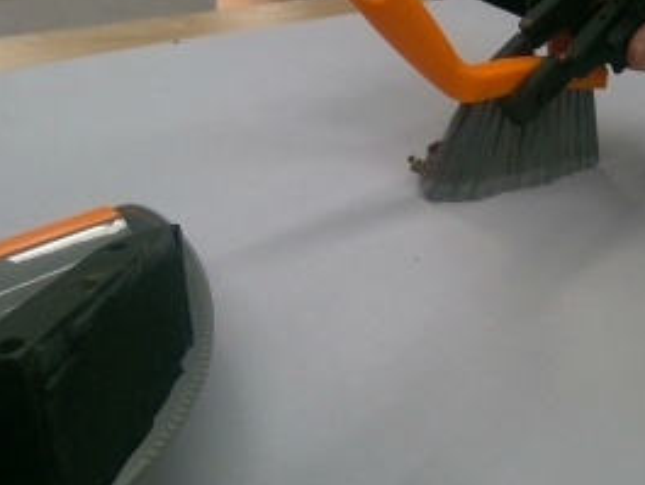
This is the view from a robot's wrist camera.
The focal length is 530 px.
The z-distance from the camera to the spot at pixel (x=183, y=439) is 18.5 cm.
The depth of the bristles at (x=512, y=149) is 30.8 cm.
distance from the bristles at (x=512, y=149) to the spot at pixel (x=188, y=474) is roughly 24.3 cm
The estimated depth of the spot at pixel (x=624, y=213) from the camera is 31.0 cm.
